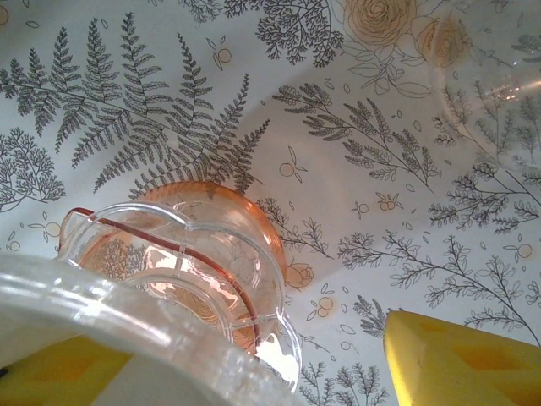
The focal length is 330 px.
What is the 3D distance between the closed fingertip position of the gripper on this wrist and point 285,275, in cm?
11.1

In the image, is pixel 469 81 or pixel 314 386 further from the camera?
pixel 314 386

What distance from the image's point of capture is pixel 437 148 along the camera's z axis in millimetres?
197

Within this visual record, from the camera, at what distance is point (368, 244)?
204mm

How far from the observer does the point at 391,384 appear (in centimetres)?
21.8

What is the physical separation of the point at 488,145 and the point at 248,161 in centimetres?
14.5

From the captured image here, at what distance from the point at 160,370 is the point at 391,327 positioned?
0.063 meters

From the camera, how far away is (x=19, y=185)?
192 millimetres

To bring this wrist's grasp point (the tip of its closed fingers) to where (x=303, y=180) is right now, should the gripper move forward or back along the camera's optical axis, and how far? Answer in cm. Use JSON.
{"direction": "forward", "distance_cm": 10.4}

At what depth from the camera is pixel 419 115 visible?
19.4 centimetres

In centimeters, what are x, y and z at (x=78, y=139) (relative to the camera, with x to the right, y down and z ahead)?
(-11.3, -3.7, 18.9)

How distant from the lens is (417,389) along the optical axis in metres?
0.075

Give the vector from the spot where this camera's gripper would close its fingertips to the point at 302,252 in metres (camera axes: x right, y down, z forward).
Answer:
(0.017, -0.005, 0.110)

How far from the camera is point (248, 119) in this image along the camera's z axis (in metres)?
0.191

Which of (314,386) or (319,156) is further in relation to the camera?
(314,386)

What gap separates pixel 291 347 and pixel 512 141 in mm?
186

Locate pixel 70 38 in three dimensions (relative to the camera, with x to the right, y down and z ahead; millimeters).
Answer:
(-113, -91, 182)

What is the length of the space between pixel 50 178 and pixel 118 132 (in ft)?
0.161

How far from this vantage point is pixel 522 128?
0.646ft

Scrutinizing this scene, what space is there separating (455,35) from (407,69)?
0.033m

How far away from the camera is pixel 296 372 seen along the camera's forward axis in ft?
0.692

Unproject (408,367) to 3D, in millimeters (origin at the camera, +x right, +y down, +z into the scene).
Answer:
(33, 40, 79)

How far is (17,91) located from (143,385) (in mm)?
189

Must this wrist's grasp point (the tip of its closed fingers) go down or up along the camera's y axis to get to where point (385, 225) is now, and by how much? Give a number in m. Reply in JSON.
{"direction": "up", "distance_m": 0.022}

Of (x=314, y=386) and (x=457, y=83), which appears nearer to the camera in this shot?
(x=457, y=83)
